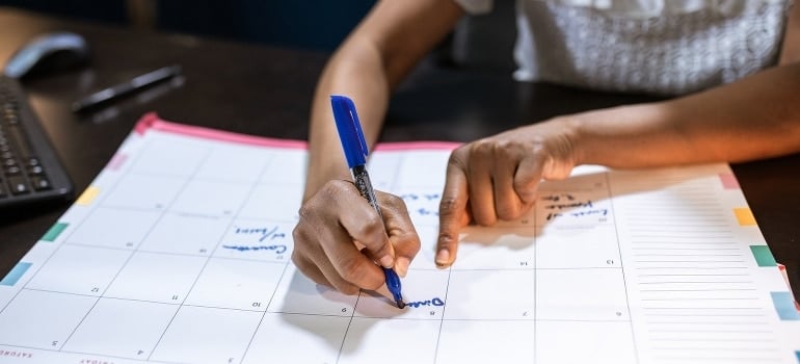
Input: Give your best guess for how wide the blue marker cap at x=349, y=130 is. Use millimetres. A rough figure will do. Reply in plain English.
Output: Roughly 15 mm.
